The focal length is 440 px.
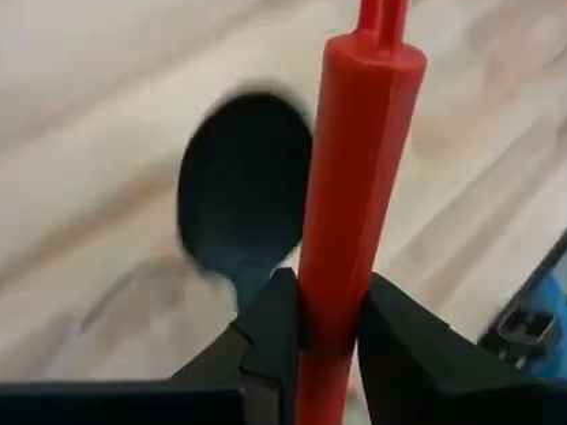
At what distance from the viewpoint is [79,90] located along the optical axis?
0.272m

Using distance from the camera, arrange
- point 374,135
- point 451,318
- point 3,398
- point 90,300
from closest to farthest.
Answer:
point 3,398 → point 374,135 → point 90,300 → point 451,318

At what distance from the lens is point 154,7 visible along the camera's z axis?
29.6 centimetres

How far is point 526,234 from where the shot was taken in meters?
0.485

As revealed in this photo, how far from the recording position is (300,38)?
0.352 m

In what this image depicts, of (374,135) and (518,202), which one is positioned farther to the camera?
(518,202)

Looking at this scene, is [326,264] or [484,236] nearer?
[326,264]

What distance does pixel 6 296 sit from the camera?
251 mm

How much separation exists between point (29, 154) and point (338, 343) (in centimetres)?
24.0

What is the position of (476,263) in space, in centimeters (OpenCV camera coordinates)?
(19.5, 5.2, 44.5)

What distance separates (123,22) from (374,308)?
275mm

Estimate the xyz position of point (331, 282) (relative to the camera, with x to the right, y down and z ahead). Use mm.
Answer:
(9, 13, 84)

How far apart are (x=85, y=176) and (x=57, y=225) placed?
34mm

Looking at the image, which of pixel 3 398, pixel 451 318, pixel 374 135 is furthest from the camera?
pixel 451 318

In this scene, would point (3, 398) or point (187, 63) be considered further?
point (187, 63)

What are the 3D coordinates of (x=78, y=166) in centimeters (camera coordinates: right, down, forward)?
(-12.7, -2.8, 27.1)

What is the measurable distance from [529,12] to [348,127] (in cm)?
55.3

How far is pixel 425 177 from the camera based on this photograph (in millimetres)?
415

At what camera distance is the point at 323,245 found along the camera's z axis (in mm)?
80

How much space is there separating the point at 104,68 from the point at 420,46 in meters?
0.287

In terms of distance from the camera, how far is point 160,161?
0.970 ft

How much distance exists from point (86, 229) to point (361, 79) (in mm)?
249

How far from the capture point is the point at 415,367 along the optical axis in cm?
6.4
